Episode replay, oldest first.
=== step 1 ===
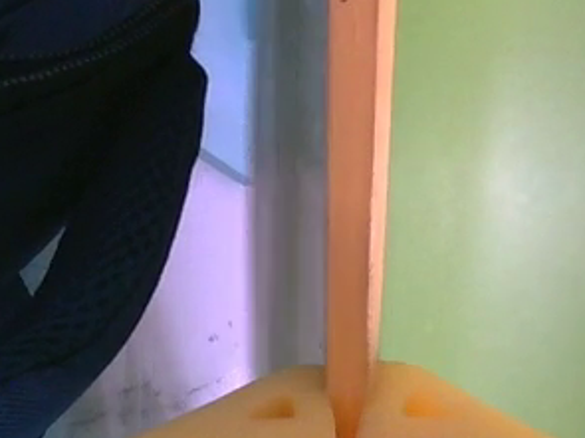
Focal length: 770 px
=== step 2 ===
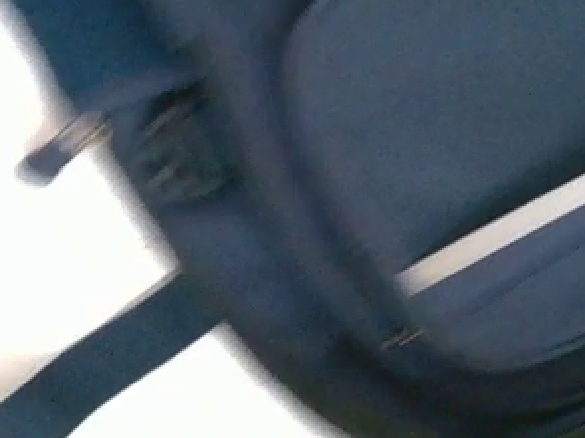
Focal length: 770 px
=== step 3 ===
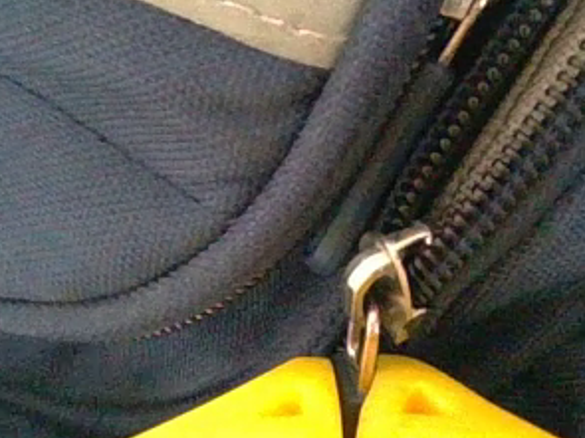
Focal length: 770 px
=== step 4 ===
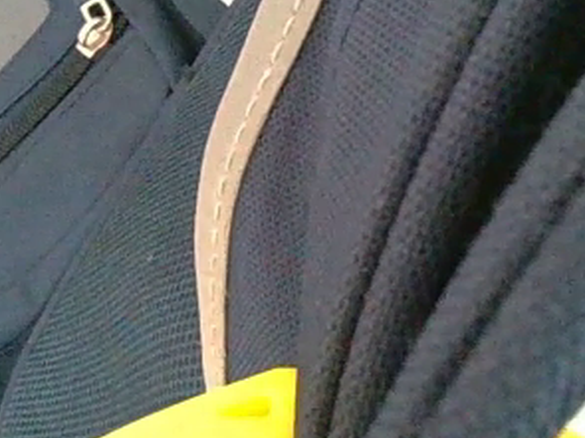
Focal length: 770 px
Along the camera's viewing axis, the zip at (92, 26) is 24.7 centimeters out.
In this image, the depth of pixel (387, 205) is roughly 6.7 centimeters.
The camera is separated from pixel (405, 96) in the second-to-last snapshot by 9.0 centimeters.
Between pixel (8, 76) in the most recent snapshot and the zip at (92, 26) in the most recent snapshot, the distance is 3.2 centimeters.
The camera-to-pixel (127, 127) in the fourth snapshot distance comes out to 24.2 centimeters.
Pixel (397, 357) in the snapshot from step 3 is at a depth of 9.1 centimeters.
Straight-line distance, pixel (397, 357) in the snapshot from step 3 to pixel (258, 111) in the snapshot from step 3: 3.3 centimeters.
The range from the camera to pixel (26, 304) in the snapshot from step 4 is 25.1 centimeters.
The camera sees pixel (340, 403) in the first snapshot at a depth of 8.0 centimeters.
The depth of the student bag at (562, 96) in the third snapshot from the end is 27.1 centimeters.
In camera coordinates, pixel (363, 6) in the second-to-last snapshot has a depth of 8.3 centimeters.
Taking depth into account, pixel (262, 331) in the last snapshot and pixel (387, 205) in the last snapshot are 6.8 centimeters apart.
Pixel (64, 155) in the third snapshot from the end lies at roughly 27.6 centimeters from the camera.
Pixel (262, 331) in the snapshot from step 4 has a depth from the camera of 13.0 centimeters.
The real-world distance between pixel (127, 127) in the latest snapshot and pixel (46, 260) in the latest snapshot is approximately 4.9 centimeters.
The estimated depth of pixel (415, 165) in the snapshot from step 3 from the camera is 9.5 centimeters.
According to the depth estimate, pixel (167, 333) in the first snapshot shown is 25.5 centimeters from the camera.
